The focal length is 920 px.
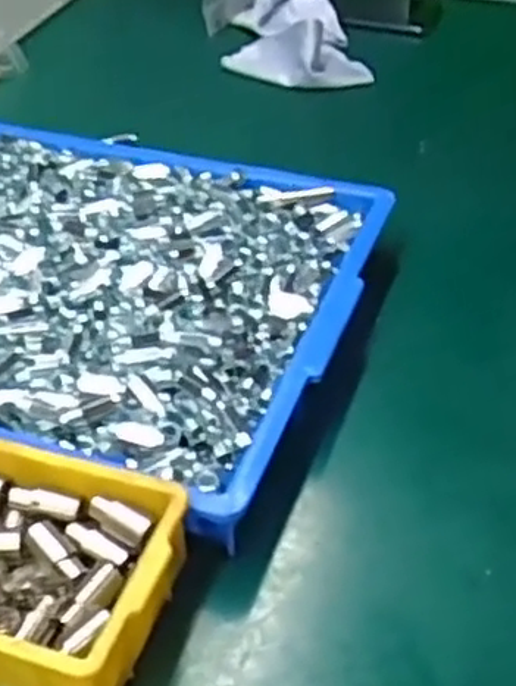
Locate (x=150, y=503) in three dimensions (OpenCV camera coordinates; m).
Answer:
(-0.049, 0.074, 0.417)

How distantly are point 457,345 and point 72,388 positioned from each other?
279 mm

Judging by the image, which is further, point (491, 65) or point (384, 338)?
point (491, 65)

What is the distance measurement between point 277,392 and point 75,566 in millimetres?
137

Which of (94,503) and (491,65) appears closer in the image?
(94,503)

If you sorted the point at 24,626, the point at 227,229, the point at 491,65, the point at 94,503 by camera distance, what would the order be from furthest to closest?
the point at 491,65, the point at 227,229, the point at 94,503, the point at 24,626

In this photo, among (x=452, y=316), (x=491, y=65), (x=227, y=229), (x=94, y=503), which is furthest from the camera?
(x=491, y=65)

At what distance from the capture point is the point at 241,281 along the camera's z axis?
542mm

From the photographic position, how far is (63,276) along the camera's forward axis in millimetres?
537

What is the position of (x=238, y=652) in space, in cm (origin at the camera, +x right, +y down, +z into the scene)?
(-0.9, 14.3, 41.6)

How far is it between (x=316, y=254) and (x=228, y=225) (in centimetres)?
6.0

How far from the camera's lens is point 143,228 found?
0.576 metres

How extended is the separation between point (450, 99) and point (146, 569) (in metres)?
0.534

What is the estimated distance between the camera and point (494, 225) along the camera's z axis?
0.663 meters

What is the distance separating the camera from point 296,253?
0.573 metres

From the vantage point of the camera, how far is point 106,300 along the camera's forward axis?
524 millimetres

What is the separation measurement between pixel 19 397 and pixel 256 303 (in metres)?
0.146

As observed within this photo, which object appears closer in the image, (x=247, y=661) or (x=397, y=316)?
(x=247, y=661)

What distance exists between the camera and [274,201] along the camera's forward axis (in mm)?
616

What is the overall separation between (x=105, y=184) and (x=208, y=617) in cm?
31.3

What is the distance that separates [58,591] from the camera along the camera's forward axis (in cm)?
39.2

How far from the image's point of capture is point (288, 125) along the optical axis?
0.879 meters

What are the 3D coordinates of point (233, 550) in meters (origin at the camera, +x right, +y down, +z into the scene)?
(-0.012, 0.101, 0.443)
